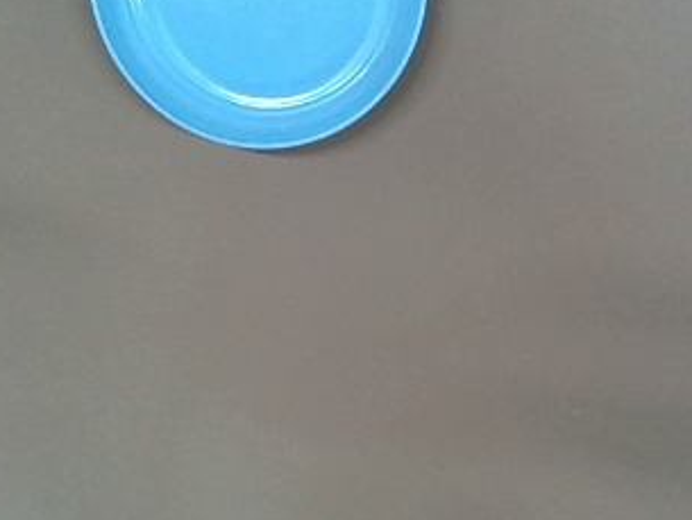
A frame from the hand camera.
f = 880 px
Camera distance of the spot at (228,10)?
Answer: 0.537 m
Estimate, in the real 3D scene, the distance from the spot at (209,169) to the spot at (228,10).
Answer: 0.102 m
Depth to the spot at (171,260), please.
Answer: 0.596 m
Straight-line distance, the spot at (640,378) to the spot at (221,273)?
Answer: 0.293 m
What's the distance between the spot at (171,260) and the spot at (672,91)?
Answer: 0.342 m
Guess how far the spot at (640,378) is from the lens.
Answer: 0.587 m
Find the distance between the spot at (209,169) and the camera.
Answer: 0.575 m
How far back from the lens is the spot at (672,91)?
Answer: 0.529 m
